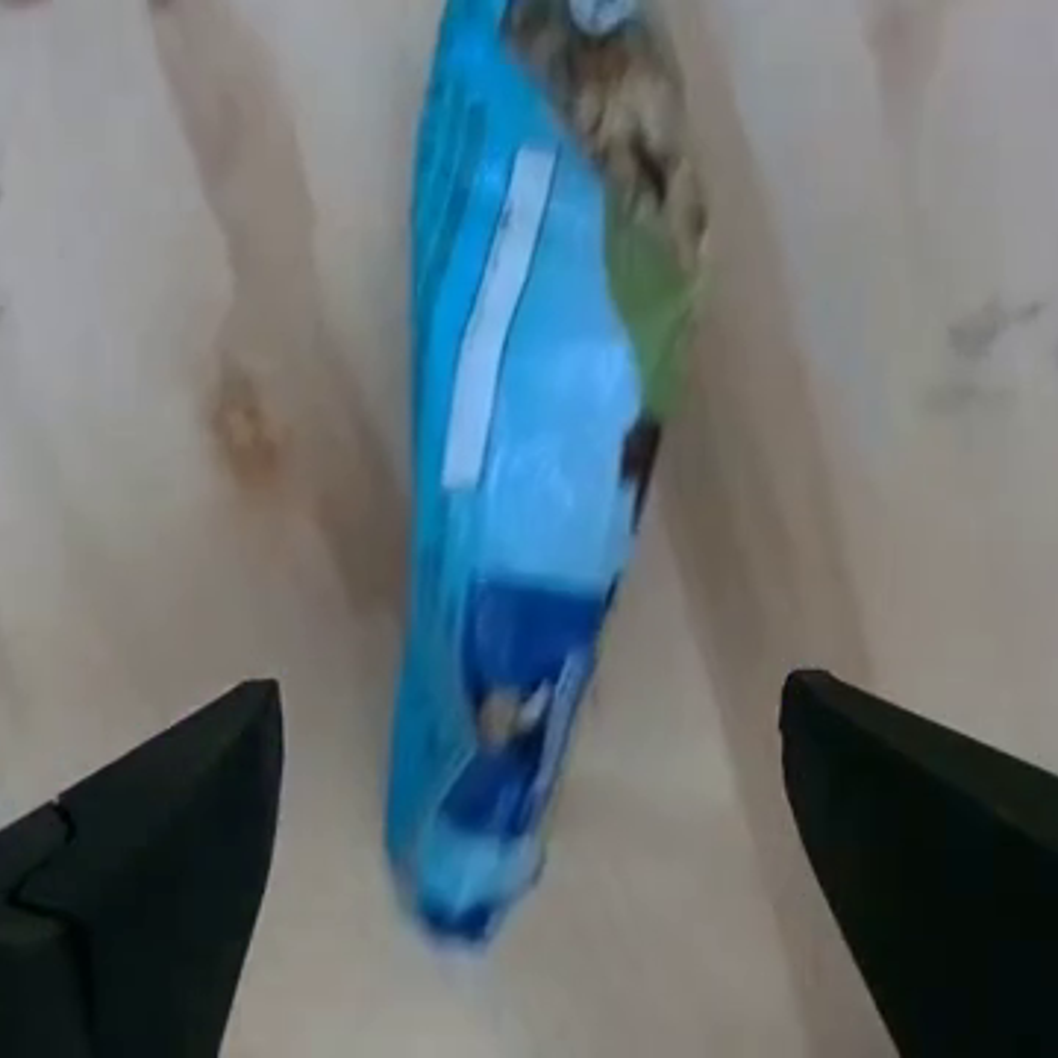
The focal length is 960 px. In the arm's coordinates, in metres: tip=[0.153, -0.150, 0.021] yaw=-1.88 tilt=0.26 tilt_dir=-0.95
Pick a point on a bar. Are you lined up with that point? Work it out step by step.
Bar: at (536, 504)
Spot straight below the gripper: (524, 704)
Gap right in the image ~ 0.002 m
Gap up in the image ~ 0.023 m
Image right, in the arm's axes = (cos(yaw), sin(yaw)) = (cos(-1.88), sin(-1.88)) = (-0.304, -0.953)
Image up, in the arm's axes = (-sin(yaw), cos(yaw)) = (0.953, -0.304)
Move = gap right * image right + gap up * image up = 0.002 * (-0.304, -0.953) + 0.023 * (0.953, -0.304) = (0.021, -0.009) m
Target = tip + move = (0.153, -0.150) + (0.021, -0.009) = (0.174, -0.159) m
Length of the move = sqrt(0.021**2 + (-0.009)**2) = 0.023 m
Lined up (within 0.02 m)? 0.023 >= 0.02, so no
